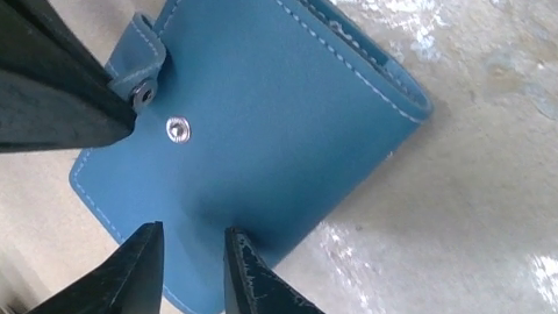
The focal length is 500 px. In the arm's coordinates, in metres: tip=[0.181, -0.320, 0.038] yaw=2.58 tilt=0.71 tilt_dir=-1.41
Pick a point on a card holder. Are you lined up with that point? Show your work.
Card holder: at (274, 99)
Spot straight below the gripper: (211, 222)
Error right in the picture ≈ 0.019 m
Error up in the picture ≈ 0.041 m
Picture right, in the arm's axes = (cos(yaw), sin(yaw)) = (cos(2.58), sin(2.58)) = (-0.846, 0.533)
Picture up, in the arm's axes = (-sin(yaw), cos(yaw)) = (-0.533, -0.846)
Move = error right * picture right + error up * picture up = 0.019 * (-0.846, 0.533) + 0.041 * (-0.533, -0.846) = (-0.038, -0.025) m
New position = tip + move = (0.181, -0.320) + (-0.038, -0.025) = (0.143, -0.345) m
Distance to move = sqrt((-0.038)^2 + (-0.025)^2) = 0.045 m
Lined up (within 0.02 m)? 0.045 >= 0.02, so no
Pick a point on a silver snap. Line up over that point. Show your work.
Silver snap: at (179, 128)
Spot straight below the gripper: (211, 222)
Error right in the picture ≈ -0.011 m
Error up in the picture ≈ 0.029 m
Picture right, in the arm's axes = (cos(yaw), sin(yaw)) = (cos(2.58), sin(2.58)) = (-0.846, 0.533)
Picture up, in the arm's axes = (-sin(yaw), cos(yaw)) = (-0.533, -0.846)
Move = error right * picture right + error up * picture up = -0.011 * (-0.846, 0.533) + 0.029 * (-0.533, -0.846) = (-0.006, -0.030) m
New position = tip + move = (0.181, -0.320) + (-0.006, -0.030) = (0.175, -0.350) m
Distance to move = sqrt((-0.006)^2 + (-0.030)^2) = 0.031 m
Lined up before the move (within 0.02 m)? 0.031 >= 0.02, so no
